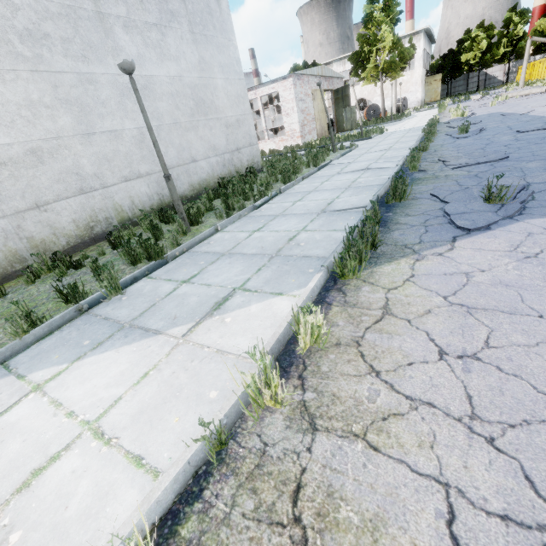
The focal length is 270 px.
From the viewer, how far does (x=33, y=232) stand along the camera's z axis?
629 cm

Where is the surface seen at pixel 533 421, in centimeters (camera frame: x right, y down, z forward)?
(145, 82, 152)

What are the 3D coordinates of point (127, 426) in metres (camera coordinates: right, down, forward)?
(-1.09, 1.15, 2.04)

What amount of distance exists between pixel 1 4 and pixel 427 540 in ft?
33.3

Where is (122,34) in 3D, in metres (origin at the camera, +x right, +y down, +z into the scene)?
(-4.21, -6.67, 7.64)

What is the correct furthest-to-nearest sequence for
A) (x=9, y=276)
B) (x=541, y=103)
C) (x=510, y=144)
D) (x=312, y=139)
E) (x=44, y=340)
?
(x=312, y=139) > (x=541, y=103) > (x=510, y=144) > (x=9, y=276) > (x=44, y=340)

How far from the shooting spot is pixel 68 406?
2.35 m

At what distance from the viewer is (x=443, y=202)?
477 centimetres

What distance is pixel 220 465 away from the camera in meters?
1.66

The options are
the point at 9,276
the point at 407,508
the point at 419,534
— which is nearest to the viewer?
the point at 419,534

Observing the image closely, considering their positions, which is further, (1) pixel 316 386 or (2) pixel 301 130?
(2) pixel 301 130

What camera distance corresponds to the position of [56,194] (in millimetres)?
6609

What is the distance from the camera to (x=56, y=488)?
5.72ft

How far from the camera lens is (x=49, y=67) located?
632 cm

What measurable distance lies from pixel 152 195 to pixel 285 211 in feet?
16.0

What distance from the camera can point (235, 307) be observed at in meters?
3.18

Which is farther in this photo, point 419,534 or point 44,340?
point 44,340

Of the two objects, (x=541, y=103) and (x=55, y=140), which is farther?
(x=541, y=103)

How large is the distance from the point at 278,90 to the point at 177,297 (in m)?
22.4

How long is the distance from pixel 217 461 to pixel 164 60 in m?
11.1

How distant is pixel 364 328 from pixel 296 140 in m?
22.6

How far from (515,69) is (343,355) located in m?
78.2

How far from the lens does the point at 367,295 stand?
2.85 metres
